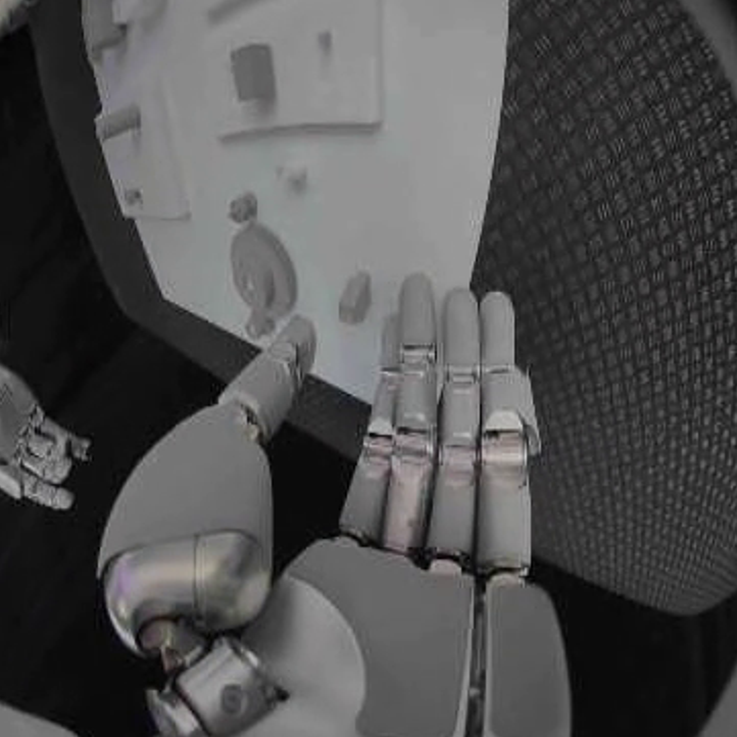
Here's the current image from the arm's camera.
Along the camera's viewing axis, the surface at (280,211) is 16.1 centimetres out.
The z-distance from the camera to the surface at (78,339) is 83.0 centimetres.
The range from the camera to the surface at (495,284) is 13.3 centimetres.
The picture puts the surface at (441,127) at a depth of 10.2 centimetres.
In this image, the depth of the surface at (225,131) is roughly 13.3 centimetres.
